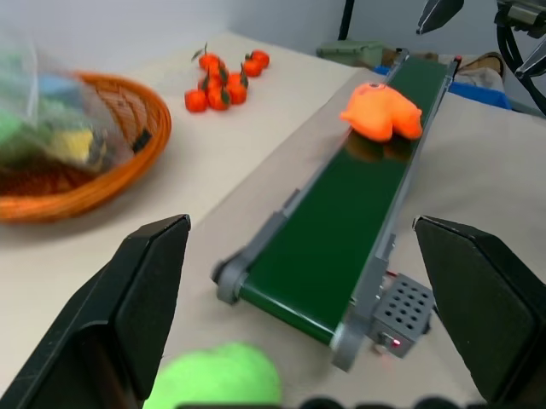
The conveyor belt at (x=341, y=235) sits 11 inches from the camera.
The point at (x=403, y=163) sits 15 inches from the camera.
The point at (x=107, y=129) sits 14 inches from the camera.
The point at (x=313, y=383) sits 10 inches from the camera.
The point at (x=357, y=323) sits 9 inches from the camera.
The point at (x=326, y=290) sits 10 inches from the camera.
